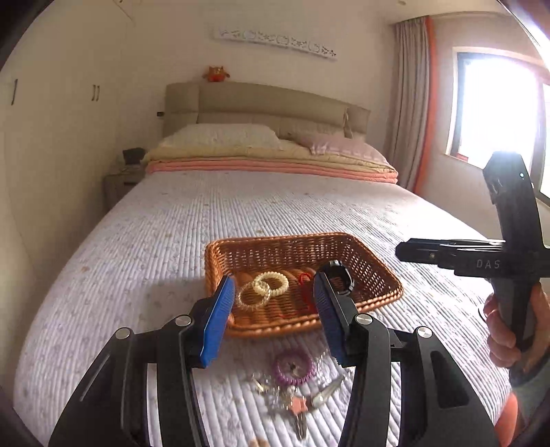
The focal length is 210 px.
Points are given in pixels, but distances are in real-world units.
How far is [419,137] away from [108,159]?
2829 mm

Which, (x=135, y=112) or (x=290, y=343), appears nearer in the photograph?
(x=290, y=343)

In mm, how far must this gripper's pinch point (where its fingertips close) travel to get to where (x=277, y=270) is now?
244

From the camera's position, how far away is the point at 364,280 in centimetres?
35.6

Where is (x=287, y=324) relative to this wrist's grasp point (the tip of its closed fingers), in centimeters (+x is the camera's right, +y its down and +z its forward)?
(1.4, 7.1, 8.4)

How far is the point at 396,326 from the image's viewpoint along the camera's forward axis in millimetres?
282

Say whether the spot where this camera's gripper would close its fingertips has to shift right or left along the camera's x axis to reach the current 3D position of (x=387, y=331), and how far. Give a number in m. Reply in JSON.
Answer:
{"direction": "right", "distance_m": 0.044}

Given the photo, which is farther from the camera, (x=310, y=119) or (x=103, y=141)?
(x=310, y=119)

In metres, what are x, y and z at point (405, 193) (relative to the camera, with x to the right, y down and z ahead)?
(0.887, -0.232, 1.231)

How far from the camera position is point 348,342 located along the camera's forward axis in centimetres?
6.8

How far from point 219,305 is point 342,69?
2.303 meters

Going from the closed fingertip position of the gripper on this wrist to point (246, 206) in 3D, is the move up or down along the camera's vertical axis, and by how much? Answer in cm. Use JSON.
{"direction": "up", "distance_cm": 10.3}

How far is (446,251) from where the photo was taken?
128 mm

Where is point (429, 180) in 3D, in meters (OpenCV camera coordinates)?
(1.511, -0.465, 1.624)

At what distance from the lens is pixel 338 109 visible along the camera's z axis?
1669mm

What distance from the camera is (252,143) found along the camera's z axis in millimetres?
1139

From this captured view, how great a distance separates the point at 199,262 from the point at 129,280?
14.3 centimetres

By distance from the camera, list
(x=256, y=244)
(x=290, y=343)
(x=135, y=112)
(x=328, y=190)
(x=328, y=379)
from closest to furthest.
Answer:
(x=328, y=379) < (x=290, y=343) < (x=256, y=244) < (x=328, y=190) < (x=135, y=112)

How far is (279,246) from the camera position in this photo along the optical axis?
37.3cm

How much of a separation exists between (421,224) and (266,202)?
0.648 m

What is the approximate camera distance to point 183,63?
1.283 meters

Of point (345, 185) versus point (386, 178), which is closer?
point (345, 185)

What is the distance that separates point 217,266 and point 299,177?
906 mm

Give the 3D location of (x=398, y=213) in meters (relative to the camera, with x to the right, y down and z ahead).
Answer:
(0.541, -0.064, 0.817)

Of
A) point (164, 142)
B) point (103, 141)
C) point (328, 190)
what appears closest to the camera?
point (328, 190)

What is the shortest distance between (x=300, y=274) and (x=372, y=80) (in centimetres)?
234.9

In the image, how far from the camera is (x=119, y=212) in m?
0.528
